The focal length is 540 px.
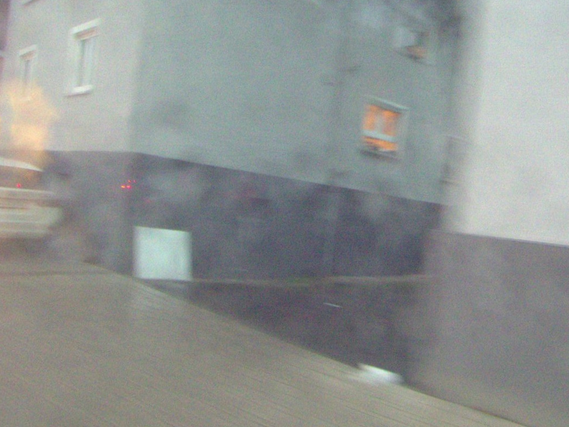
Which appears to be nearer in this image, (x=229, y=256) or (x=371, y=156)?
(x=229, y=256)

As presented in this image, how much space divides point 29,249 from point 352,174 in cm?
662

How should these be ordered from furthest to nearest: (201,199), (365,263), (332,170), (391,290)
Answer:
(365,263) > (332,170) > (391,290) > (201,199)

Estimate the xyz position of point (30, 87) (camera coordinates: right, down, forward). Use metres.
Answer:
(-5.88, -2.82, 12.91)

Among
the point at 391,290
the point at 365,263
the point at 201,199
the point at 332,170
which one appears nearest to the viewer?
the point at 201,199

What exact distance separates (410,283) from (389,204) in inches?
73.3

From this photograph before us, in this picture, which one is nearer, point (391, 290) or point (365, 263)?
point (391, 290)

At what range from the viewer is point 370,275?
1249cm

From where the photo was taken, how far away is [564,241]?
377 centimetres

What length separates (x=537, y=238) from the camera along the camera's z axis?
12.8 ft

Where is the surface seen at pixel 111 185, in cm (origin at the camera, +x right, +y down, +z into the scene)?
(-277, -44, 889)

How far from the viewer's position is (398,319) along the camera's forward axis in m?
7.73

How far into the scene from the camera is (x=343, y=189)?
38.7ft

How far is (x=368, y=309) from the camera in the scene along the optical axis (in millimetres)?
8288

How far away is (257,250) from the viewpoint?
1028cm

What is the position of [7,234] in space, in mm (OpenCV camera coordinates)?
(-4110, 305, 8302)

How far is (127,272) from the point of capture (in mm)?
8531

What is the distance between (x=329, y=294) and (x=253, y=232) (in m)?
1.82

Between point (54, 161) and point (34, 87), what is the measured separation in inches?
97.8

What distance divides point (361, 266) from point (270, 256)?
272 centimetres

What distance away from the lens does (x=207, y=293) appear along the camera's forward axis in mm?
9349

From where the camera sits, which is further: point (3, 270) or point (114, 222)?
point (114, 222)

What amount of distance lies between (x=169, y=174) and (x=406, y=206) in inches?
258
